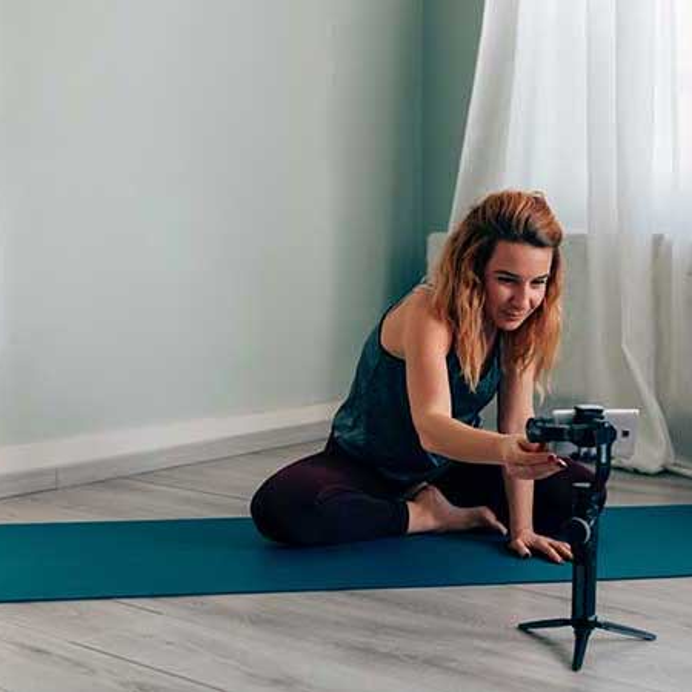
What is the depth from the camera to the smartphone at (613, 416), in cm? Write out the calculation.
Edge pixels: (550, 416), (639, 417)
True size parallel to the image plane ≈ 12.0 cm
Size in pixels = √((639 − 550)² + (417 − 416)²) = 89 px
Focal length ≈ 1260 px
Distance from the camera = focal length × true size ÷ size in pixels = 1260 × 12.0 ÷ 89 = 169.9 cm
